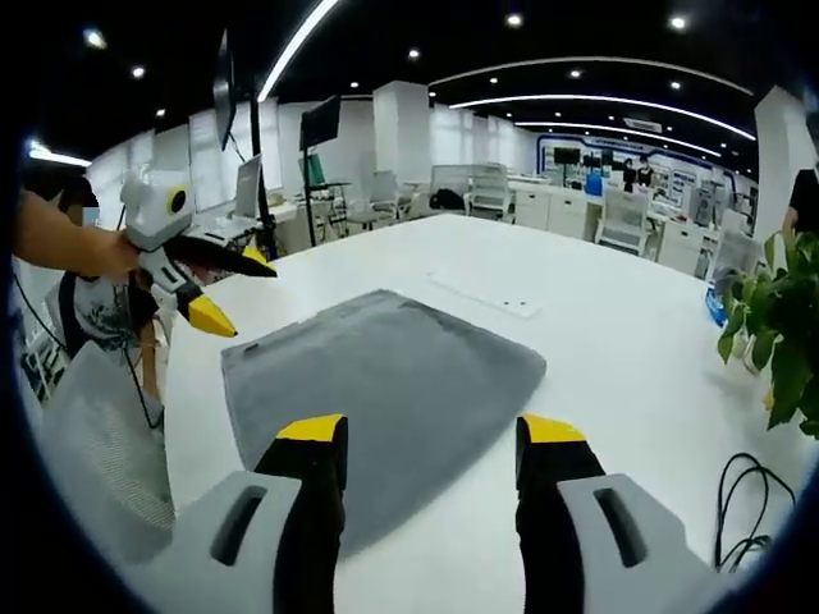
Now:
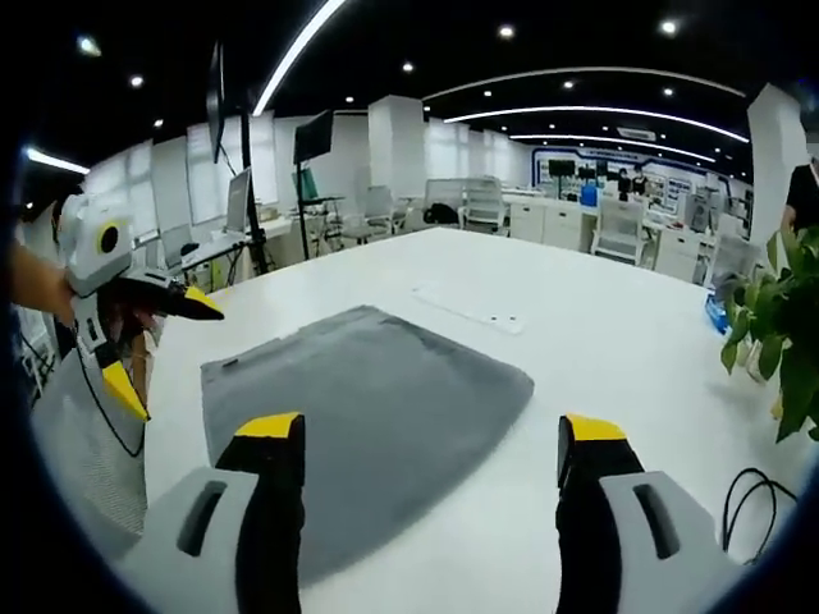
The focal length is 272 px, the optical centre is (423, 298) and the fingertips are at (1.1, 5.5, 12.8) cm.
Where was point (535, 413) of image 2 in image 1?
[546, 392]
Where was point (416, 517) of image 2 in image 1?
[433, 495]
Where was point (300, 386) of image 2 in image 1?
[323, 369]
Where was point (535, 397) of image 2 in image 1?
[547, 377]
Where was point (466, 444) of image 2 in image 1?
[482, 422]
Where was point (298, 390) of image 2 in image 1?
[322, 373]
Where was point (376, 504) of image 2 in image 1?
[399, 481]
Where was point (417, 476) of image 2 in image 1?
[436, 454]
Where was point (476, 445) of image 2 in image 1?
[492, 423]
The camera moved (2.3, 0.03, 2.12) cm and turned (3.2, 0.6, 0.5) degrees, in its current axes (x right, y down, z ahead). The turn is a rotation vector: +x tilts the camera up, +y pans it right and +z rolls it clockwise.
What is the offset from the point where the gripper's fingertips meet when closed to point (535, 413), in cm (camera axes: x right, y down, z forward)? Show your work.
In image 1: (546, 392)
Lens distortion: too large to triangulate
Depth by eye ≈ 26.2 cm
Right of the camera ≈ 12.3 cm
Down from the camera ≈ 12.6 cm
Offset = (right, down, depth) - fingertips = (12.3, 12.6, 26.2) - (1.1, 5.5, 12.8) = (11.2, 7.1, 13.4) cm
Between the fingers? no
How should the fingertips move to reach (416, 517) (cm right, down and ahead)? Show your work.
In image 1: (433, 495)
Lens distortion: too large to triangulate
Depth by eye ≈ 16.8 cm
Right of the camera ≈ -0.5 cm
Down from the camera ≈ 17.8 cm
Offset = (right, down, depth) - fingertips = (-0.5, 17.8, 16.8) - (1.1, 5.5, 12.8) = (-1.6, 12.3, 4.0) cm
Between the fingers? no
